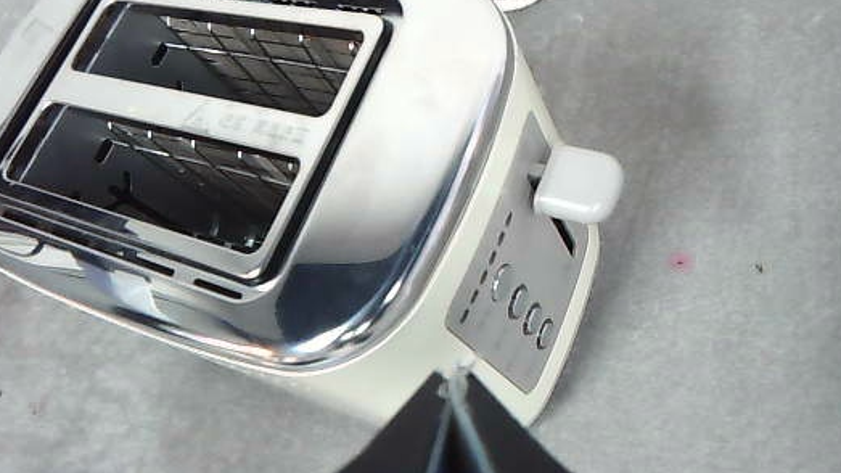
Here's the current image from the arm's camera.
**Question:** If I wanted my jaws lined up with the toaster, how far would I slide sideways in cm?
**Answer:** left: 6.1cm

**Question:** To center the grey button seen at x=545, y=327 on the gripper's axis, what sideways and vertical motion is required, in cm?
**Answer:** right: 3.6cm and down: 7.5cm

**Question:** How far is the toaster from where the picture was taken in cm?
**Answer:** 25.2cm

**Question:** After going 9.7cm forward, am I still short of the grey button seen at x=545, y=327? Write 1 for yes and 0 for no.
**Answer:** 1

